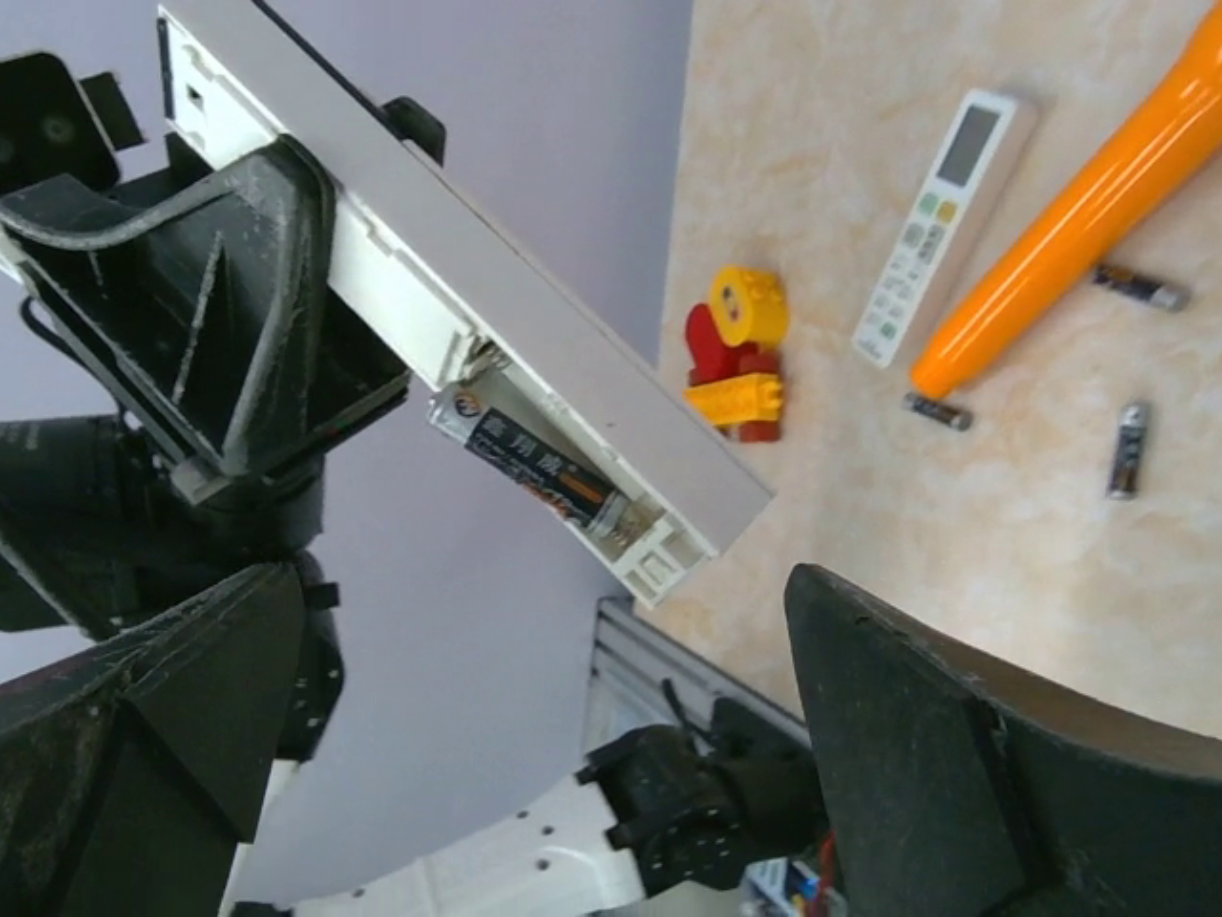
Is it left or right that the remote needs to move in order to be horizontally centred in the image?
Left.
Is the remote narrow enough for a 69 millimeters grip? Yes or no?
Yes.
